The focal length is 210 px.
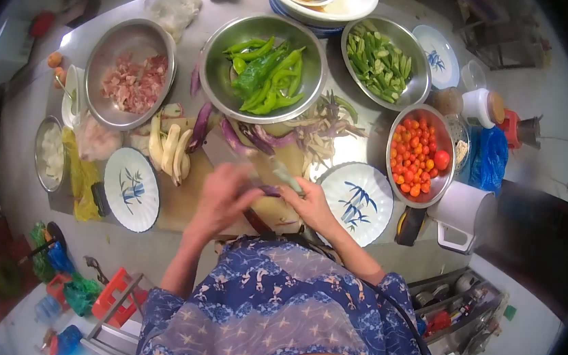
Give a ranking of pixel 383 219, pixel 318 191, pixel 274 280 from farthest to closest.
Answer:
1. pixel 383 219
2. pixel 318 191
3. pixel 274 280

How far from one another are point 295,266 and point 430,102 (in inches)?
21.59

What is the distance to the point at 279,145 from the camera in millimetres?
474

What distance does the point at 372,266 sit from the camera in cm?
36.9

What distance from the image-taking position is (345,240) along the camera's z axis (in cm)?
37.7

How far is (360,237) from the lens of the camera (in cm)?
55.3

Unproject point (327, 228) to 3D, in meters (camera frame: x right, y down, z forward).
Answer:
(0.080, 0.093, 0.372)

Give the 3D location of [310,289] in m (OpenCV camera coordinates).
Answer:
(0.035, 0.139, 0.233)

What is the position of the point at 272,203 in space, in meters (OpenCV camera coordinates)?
(-0.029, 0.066, 0.529)

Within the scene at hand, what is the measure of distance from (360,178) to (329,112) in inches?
7.40

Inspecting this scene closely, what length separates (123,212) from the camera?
1.569ft

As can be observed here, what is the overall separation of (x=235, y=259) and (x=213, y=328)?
0.13 metres

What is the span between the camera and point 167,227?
0.51m

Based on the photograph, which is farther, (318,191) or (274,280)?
(318,191)

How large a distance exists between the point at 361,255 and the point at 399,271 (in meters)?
1.58

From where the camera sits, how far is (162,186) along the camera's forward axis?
0.49 metres

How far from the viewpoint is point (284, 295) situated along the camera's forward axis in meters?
0.24

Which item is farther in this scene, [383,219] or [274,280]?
[383,219]

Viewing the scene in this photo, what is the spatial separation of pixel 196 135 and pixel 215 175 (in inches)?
6.01

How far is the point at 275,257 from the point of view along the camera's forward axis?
0.973 feet

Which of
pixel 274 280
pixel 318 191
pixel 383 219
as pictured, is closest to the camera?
pixel 274 280

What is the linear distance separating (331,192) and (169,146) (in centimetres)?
41.2
